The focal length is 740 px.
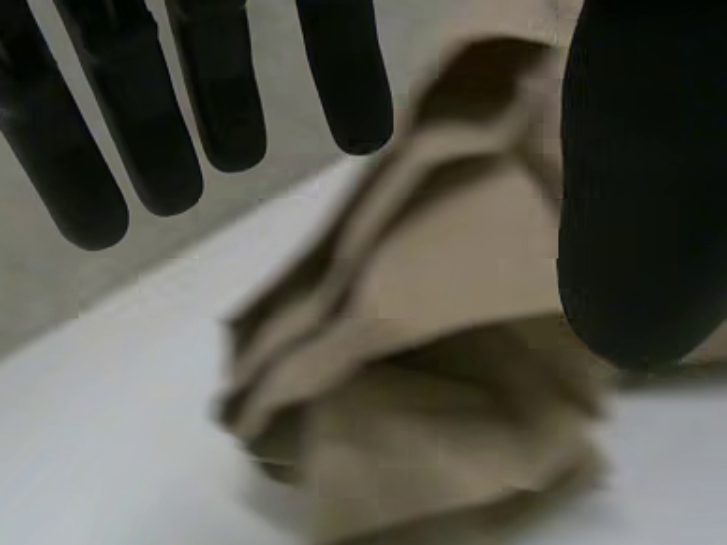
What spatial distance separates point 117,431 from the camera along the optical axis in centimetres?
46.6

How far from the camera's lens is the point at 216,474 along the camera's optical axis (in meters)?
0.40

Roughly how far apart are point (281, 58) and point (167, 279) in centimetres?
24.7

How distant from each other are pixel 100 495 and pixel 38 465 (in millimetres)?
79

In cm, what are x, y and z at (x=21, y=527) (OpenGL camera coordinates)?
(-19.8, -14.7, -40.8)

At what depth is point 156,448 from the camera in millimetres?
435

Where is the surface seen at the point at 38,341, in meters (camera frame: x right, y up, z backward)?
(-0.293, -0.063, -0.644)

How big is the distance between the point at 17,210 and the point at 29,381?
6.06 inches

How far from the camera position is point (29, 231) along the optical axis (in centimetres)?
63.6

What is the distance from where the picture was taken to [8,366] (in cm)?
62.0

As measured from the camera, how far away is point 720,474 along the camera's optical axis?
0.33 meters

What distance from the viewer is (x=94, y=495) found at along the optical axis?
0.41 meters

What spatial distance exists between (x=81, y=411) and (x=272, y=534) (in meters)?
0.22

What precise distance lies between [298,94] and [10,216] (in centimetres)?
30.0

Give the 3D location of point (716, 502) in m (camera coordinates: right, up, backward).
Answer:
(0.148, -0.097, -0.314)

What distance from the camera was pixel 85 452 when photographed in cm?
45.5

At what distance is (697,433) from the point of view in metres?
0.35

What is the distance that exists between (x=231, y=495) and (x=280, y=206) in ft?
1.27
